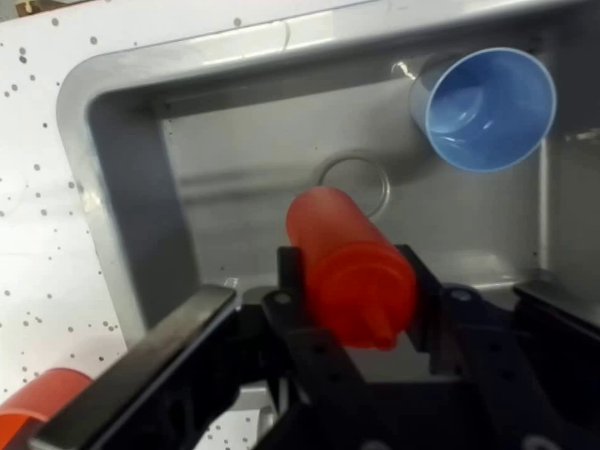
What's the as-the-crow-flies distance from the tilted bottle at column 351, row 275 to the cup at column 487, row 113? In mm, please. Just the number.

147

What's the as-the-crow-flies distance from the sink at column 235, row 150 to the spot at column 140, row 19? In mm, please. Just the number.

98

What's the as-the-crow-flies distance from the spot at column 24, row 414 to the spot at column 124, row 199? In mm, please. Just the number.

113

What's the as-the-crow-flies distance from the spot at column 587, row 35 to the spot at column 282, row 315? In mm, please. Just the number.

194

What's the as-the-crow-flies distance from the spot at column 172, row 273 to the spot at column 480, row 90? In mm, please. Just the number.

198

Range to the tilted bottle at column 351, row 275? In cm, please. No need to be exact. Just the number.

14

